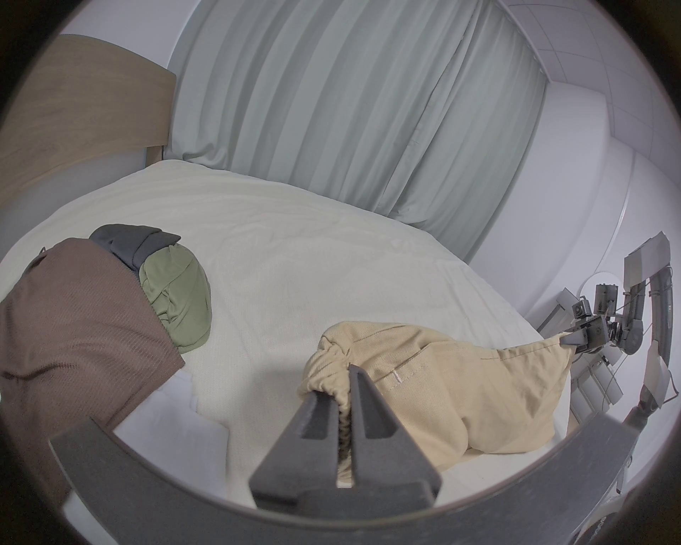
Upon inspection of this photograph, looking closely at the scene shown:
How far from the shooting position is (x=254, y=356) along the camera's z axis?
0.593 feet

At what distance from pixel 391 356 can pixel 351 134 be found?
3.916 feet

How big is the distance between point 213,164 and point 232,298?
39.28 inches

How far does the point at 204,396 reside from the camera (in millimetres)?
125

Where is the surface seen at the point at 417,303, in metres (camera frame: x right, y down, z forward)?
(0.177, 0.071, 0.399)

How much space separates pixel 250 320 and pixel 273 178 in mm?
1005

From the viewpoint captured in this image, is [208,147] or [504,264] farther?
[504,264]

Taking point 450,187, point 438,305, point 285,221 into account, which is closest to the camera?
point 438,305

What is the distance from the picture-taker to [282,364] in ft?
0.613

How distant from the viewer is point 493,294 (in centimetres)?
78.1

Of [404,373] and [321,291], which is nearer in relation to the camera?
[404,373]

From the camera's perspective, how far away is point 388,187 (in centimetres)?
117.3

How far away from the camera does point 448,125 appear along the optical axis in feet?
3.135

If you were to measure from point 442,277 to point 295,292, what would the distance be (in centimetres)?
56.5

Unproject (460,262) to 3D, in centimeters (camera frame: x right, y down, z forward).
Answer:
(79.2, -7.1, 108.2)

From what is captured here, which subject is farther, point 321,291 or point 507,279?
point 507,279

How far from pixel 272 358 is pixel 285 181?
3.522 feet

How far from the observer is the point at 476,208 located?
1448 mm

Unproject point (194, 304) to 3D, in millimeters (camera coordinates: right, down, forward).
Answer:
(-161, 35, 170)

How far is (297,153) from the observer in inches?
36.39

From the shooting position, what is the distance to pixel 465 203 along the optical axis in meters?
1.399

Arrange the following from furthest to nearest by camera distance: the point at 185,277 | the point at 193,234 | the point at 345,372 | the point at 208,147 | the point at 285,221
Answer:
the point at 208,147 → the point at 285,221 → the point at 193,234 → the point at 185,277 → the point at 345,372

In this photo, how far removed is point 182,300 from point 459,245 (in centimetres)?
209.4
